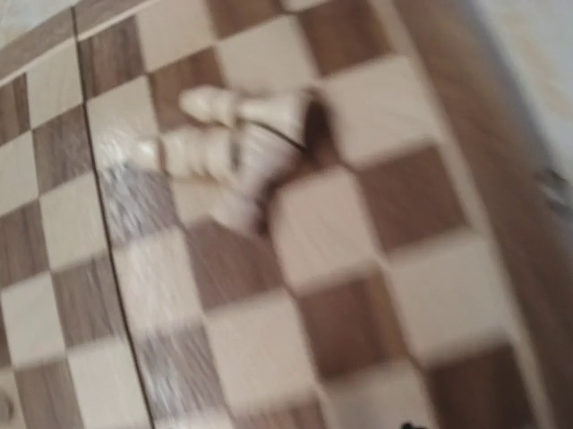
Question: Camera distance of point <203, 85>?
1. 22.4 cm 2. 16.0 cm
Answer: 2. 16.0 cm

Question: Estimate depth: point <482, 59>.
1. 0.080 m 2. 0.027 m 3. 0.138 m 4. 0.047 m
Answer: 3. 0.138 m

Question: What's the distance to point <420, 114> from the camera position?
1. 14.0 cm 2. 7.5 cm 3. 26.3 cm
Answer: 1. 14.0 cm

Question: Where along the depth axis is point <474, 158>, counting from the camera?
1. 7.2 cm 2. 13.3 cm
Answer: 2. 13.3 cm

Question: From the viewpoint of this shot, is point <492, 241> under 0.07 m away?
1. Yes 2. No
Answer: 2. No

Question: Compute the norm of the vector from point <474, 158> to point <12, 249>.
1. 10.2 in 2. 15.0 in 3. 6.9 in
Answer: 3. 6.9 in

